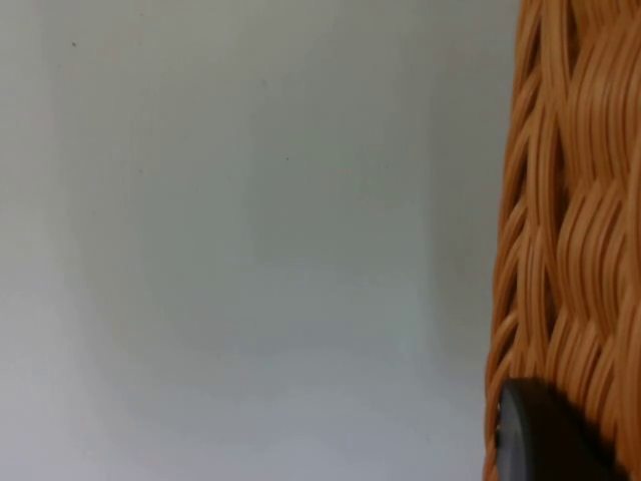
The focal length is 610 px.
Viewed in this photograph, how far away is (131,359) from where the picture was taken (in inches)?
9.51

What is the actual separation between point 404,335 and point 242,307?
0.262 feet

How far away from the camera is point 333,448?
0.921 feet

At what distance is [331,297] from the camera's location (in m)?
0.27

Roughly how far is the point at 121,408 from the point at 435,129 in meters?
0.18

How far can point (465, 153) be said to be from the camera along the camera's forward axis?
0.29 meters

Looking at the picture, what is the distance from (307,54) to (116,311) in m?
0.13

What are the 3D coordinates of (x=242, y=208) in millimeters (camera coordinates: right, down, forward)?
(-33, -17, 251)

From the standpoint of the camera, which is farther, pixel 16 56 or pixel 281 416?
pixel 281 416

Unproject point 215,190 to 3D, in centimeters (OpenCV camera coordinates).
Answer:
(-4.3, -2.4, 24.6)

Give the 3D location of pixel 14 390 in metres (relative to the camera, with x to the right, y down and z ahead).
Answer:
(-0.113, 0.051, 0.227)

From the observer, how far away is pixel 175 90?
0.774 feet

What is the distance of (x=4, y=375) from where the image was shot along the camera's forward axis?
22.5 centimetres

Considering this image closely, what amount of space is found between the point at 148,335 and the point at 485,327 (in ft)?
0.53

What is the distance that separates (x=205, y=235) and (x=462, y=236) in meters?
0.12

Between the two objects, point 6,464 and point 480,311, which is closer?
point 6,464

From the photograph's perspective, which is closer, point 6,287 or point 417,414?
point 6,287

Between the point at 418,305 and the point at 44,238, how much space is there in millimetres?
162

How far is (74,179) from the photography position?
22.6cm

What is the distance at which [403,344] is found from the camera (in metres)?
0.29

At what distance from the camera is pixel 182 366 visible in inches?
9.82
